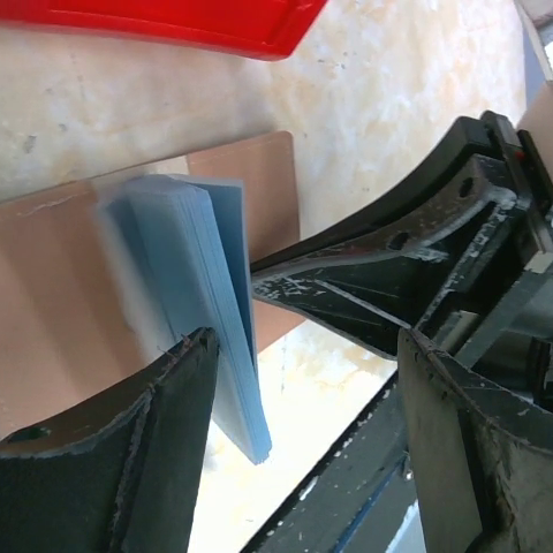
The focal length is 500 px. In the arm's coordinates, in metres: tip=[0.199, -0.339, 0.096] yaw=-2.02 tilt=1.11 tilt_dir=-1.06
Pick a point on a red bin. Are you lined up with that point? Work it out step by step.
Red bin: pixel (245, 28)
Going straight down, the gripper lands at: (149, 316)
Error right in the picture ≈ 0.015 m
Error up in the picture ≈ 0.109 m
Picture right, in the arm's axes = (cos(yaw), sin(yaw)) = (cos(-2.02), sin(-2.02)) = (-0.434, -0.901)
Picture up, in the arm's axes = (-sin(yaw), cos(yaw)) = (0.901, -0.434)
Move = error right · picture right + error up · picture up = 0.015 · (-0.434, -0.901) + 0.109 · (0.901, -0.434) = (0.092, -0.061) m
Goal = tip + move = (0.199, -0.339) + (0.092, -0.061) = (0.291, -0.400) m
Length of the move = √(0.092² + (-0.061)²) = 0.110 m
Lined up (within 0.02 m)? 0.110 ≥ 0.02, so no
